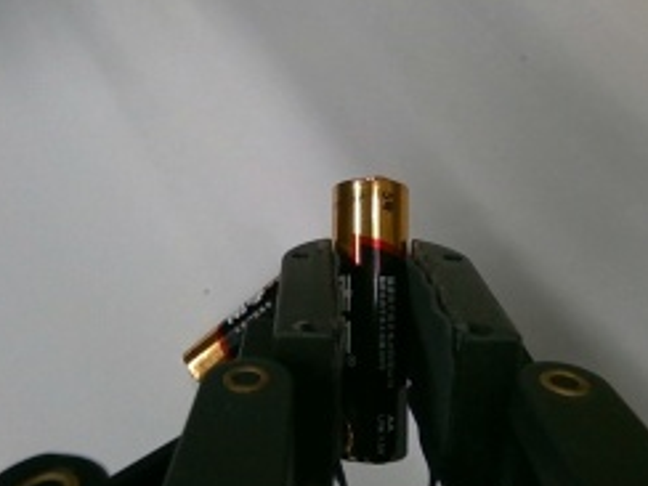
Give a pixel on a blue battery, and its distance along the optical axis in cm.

blue battery not found

